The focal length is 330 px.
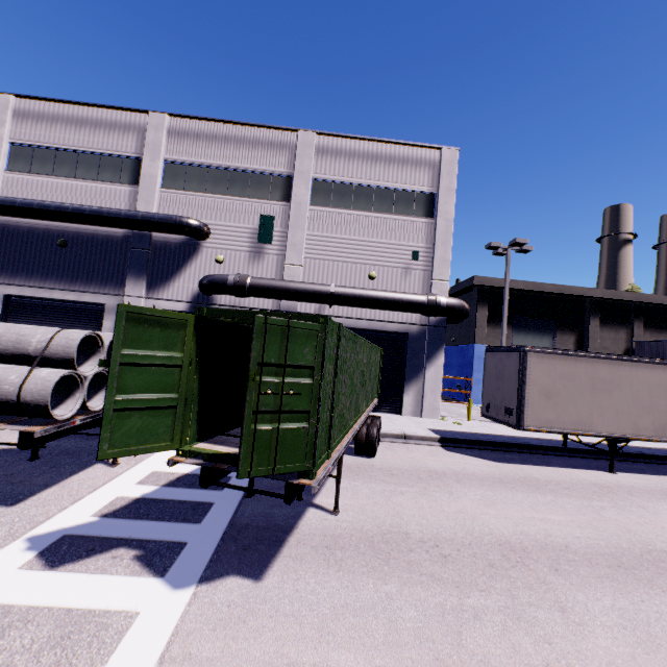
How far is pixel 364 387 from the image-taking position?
9.52 meters

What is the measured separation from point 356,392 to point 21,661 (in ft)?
20.9

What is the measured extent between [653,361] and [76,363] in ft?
55.5

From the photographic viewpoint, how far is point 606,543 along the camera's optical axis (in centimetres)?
646

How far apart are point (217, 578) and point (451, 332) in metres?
33.2

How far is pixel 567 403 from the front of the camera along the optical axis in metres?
11.3

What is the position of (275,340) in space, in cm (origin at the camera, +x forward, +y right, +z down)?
(408, -71, 8)

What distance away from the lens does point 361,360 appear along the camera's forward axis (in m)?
8.45

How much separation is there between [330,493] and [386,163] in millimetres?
17383

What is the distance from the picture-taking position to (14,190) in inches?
687

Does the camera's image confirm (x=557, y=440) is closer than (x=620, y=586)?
No

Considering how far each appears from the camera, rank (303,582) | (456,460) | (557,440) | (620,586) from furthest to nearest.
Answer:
(557,440) > (456,460) > (620,586) > (303,582)

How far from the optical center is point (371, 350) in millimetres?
10859

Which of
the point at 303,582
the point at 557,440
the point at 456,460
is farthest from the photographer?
the point at 557,440

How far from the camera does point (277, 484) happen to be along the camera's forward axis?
784 centimetres

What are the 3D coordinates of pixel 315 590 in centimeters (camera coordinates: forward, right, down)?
(444, -24, 342)

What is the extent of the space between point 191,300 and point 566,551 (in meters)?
17.4

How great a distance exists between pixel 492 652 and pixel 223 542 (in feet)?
12.7

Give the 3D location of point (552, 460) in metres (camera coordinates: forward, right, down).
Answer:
(12.44, 8.18, 4.72)

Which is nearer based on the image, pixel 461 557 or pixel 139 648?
pixel 139 648

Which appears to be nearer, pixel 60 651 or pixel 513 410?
pixel 60 651

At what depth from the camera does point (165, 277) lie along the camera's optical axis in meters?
17.6

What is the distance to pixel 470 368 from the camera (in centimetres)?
2852
